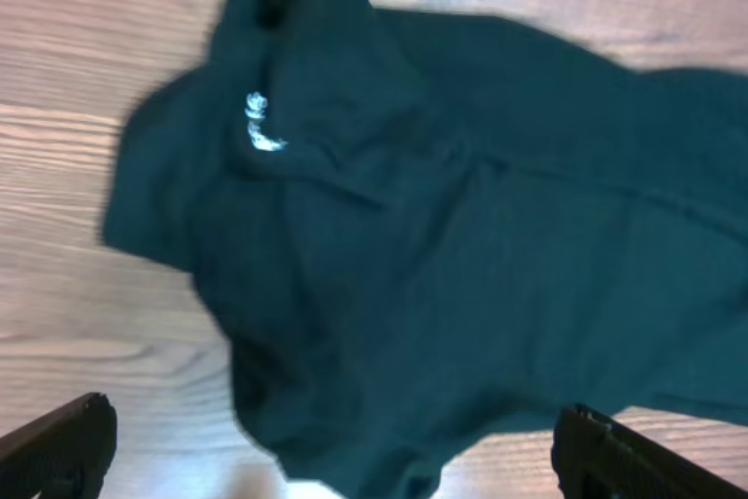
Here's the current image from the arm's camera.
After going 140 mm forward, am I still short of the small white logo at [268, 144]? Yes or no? Yes
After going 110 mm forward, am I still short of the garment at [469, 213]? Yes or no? Yes
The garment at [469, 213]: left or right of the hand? Right
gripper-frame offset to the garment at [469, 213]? Right: 102 mm, down: 54 mm, forward: 263 mm
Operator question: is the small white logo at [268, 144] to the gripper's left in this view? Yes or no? Yes
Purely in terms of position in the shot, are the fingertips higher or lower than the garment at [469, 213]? Lower
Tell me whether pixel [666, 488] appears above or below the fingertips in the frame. Below
